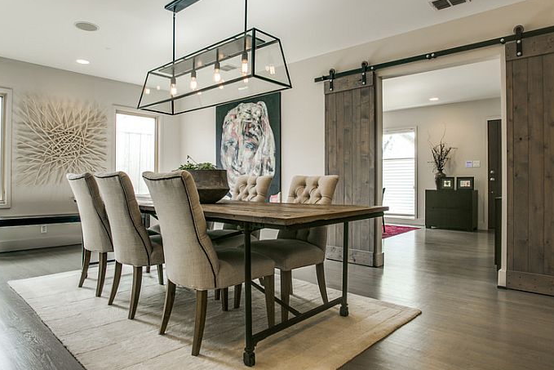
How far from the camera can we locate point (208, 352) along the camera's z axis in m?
2.09

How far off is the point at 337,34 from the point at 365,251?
249 cm

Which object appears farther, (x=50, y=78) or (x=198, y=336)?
(x=50, y=78)

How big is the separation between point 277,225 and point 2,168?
5038mm

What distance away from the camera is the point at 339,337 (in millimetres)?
2276

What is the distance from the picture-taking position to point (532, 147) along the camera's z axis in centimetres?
322

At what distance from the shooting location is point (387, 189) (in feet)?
28.4

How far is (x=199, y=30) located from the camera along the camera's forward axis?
402 centimetres

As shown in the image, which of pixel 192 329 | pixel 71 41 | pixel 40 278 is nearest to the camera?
pixel 192 329

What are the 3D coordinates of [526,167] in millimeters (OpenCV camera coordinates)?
(2189, -151, 3252)

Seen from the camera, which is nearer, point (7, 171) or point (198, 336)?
point (198, 336)

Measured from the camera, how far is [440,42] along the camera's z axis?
12.3 feet

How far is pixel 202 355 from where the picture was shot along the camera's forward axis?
80.6 inches

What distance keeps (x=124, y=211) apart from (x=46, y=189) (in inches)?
147

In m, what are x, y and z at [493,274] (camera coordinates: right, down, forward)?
(2.20, 0.91, 3.80)

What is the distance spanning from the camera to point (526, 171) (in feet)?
10.7

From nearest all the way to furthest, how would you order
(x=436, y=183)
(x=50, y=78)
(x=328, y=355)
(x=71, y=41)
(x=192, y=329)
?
(x=328, y=355) < (x=192, y=329) < (x=71, y=41) < (x=50, y=78) < (x=436, y=183)

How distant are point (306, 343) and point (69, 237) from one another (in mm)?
4786

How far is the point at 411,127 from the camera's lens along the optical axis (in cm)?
825

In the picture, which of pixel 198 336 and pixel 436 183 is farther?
pixel 436 183

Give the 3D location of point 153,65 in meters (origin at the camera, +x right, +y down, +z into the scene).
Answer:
(-1.80, -1.74, 5.43)

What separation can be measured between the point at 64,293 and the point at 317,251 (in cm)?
218

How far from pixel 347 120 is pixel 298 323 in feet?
8.83
